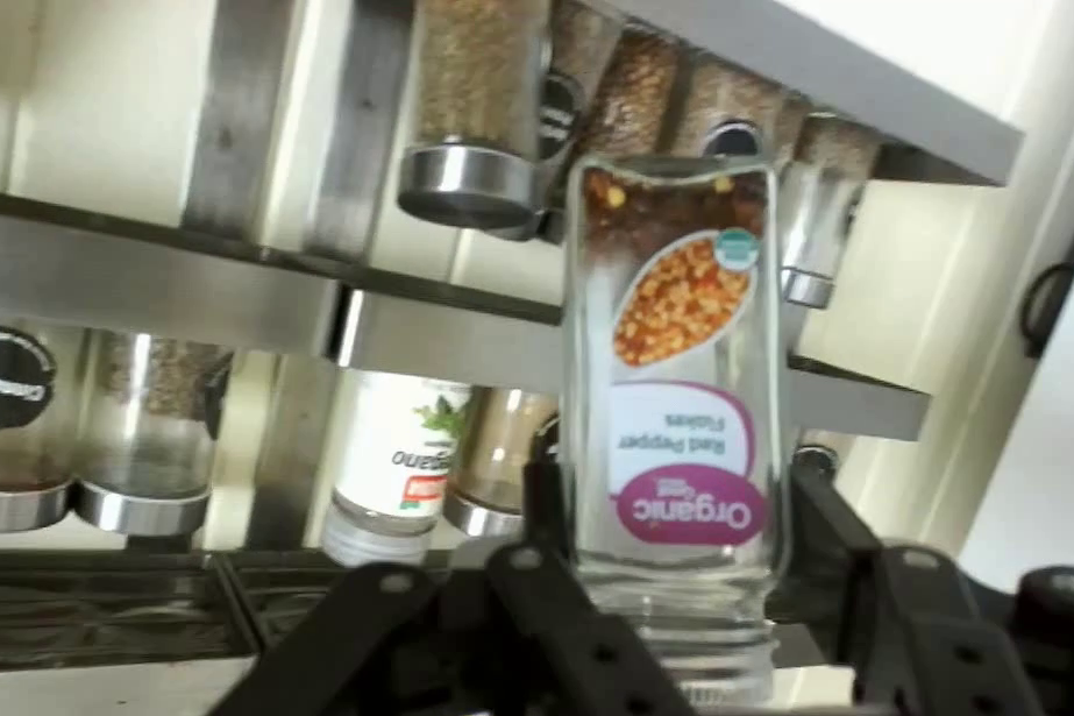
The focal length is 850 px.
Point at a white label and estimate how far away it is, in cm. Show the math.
Position in the image: (406, 409)
Endpoints: (350, 431), (452, 456)
Span in pixels = sqrt((452 - 350)**2 + (456 - 431)**2) = 105 px
Actual span ~ 4.0 cm
Distance from the camera = focal length * actual span / span in pixels = 850 * 4.0 / 105 = 32.4 cm
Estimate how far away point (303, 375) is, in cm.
34.1
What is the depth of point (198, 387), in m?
0.29
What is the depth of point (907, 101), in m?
0.35
